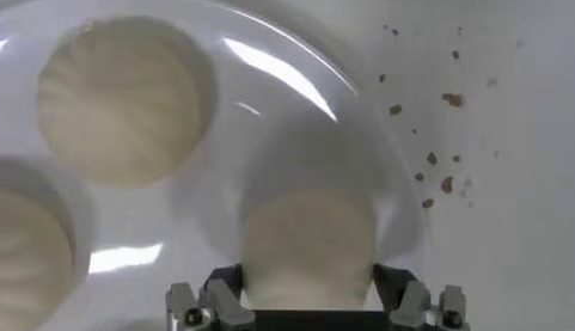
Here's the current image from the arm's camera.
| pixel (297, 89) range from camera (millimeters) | 233 |
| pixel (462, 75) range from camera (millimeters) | 270 |
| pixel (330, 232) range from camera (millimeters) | 227 |
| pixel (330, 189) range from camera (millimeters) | 240 |
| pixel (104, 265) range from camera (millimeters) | 225 |
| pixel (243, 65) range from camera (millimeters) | 230 |
